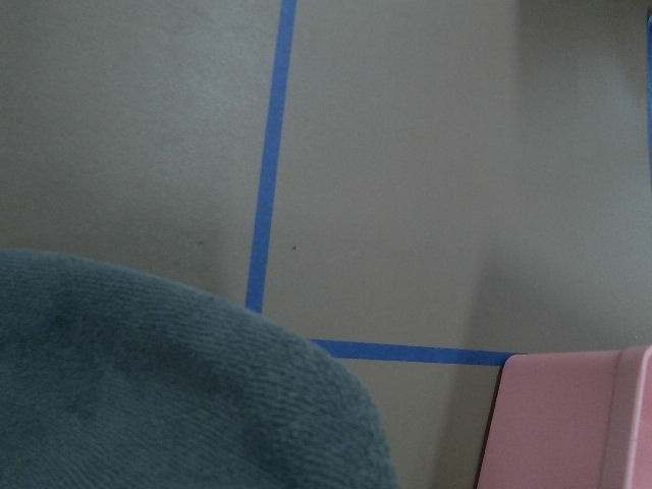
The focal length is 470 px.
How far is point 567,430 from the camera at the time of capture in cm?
27.0

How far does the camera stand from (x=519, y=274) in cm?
35.7

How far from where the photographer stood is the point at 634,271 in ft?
1.39

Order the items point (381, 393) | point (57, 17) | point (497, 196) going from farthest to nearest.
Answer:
point (497, 196), point (381, 393), point (57, 17)

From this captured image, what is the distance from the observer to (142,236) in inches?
9.48

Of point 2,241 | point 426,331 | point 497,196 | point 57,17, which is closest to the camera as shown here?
point 2,241

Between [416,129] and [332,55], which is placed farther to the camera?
[416,129]

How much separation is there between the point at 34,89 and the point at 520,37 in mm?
367

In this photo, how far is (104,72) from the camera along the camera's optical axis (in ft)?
0.80

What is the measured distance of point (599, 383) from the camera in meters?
0.27

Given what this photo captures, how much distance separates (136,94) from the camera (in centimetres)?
25.1

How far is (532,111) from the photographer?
394 mm

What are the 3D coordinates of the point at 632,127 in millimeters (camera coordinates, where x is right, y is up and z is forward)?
(297, 112, 458)

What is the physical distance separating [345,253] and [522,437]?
0.16m

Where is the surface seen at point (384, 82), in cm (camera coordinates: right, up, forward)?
(4.0, 11.2, 32.7)

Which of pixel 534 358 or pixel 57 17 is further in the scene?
pixel 534 358

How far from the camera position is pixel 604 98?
1.457 ft

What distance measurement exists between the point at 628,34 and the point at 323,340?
0.46m

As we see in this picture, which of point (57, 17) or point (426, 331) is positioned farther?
point (426, 331)

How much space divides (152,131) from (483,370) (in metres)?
0.26

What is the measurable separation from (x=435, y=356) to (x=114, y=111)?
24.0 centimetres

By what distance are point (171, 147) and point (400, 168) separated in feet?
0.49

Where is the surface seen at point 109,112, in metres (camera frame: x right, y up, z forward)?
(-0.112, 0.067, 0.243)
